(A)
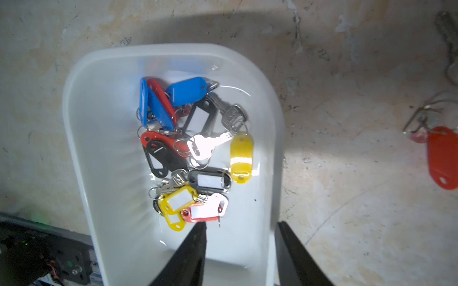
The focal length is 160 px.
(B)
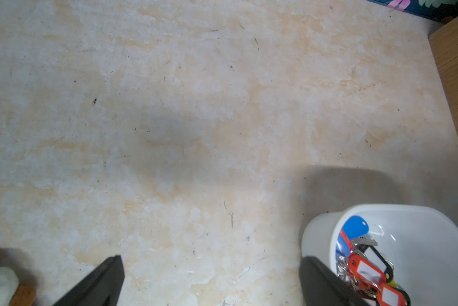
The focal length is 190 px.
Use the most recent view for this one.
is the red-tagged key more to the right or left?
Right.
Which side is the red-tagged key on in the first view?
Left.
